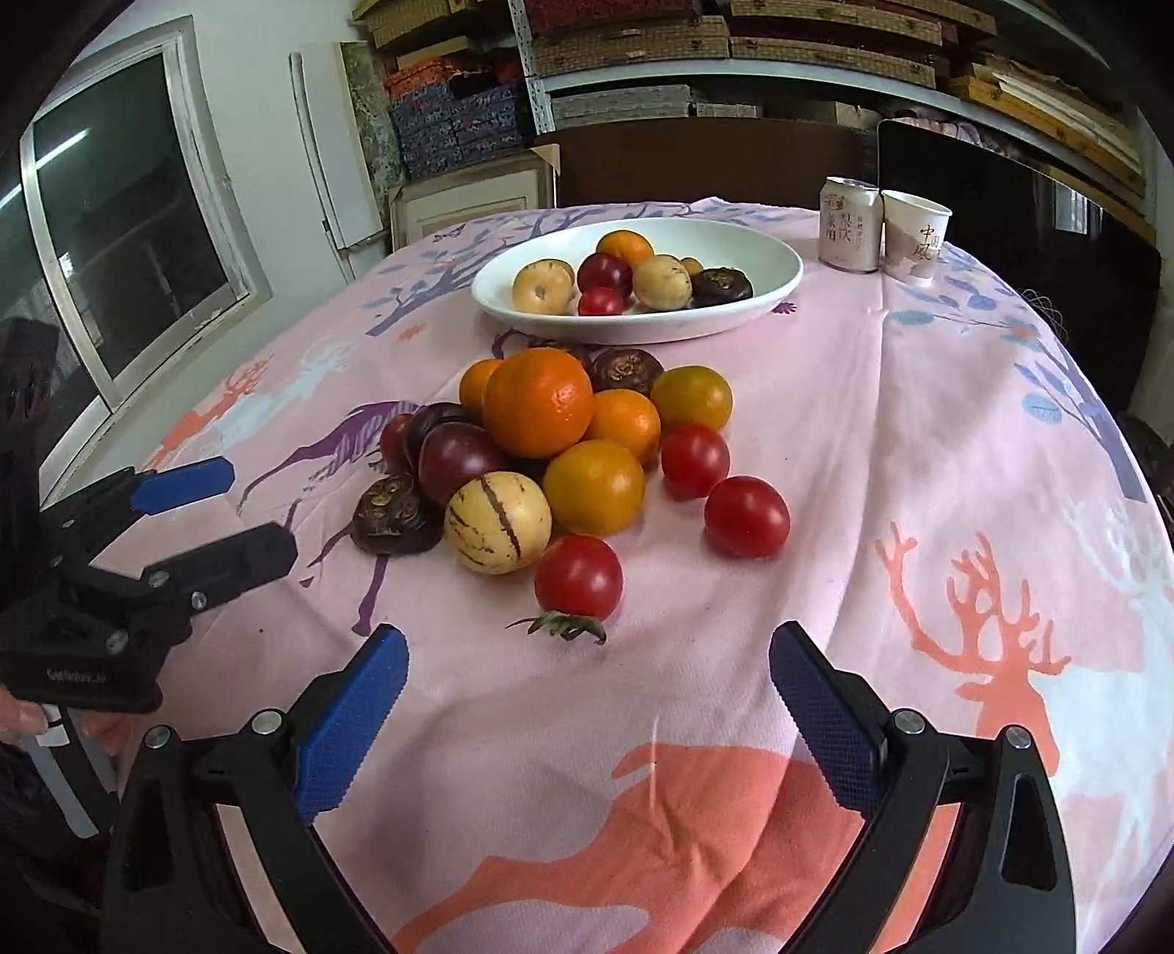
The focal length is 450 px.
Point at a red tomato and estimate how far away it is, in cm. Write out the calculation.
Location: (748, 521)
Edge pixels: (747, 476), (747, 558)
Size in the image = 558 - 476 = 82 px
True size ≈ 2.9 cm
Distance from the camera = focal length × true size / size in the image = 450 × 2.9 / 82 = 15.9 cm
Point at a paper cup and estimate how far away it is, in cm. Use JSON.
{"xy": [915, 223], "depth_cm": 26.4}
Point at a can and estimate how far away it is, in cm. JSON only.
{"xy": [850, 203], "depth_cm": 29.1}
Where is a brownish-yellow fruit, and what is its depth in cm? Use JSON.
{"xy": [662, 286], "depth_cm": 26.4}
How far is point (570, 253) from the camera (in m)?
0.386
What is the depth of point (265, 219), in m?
0.898
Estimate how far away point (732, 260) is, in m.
0.341
